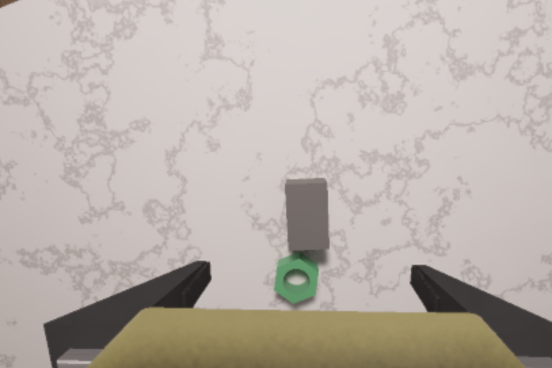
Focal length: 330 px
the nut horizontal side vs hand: left
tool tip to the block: 7.2 cm
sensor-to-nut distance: 26.4 cm
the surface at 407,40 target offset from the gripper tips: right 6.7 cm / up 12.8 cm / forward 10.7 cm
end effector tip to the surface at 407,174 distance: 13.2 cm
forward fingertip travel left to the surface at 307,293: 8.3 cm
